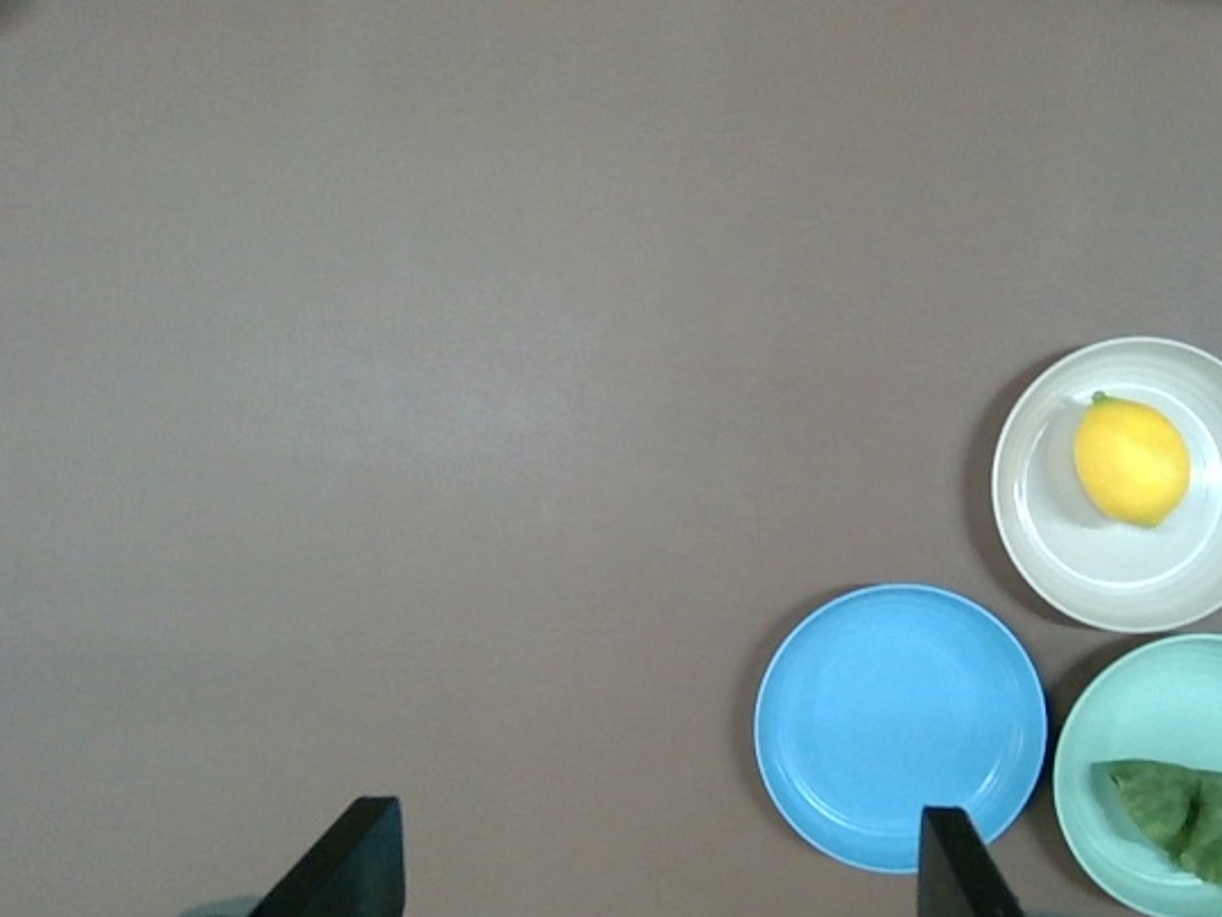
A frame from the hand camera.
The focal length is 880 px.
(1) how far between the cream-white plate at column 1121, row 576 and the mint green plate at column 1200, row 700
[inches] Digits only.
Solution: 4.1
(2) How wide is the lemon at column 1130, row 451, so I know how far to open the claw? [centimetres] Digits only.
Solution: 7.4
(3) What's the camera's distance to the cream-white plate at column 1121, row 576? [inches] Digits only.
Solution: 23.8
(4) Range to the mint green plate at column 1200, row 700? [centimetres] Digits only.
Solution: 60.6
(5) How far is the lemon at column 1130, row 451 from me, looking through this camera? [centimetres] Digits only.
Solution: 55.4
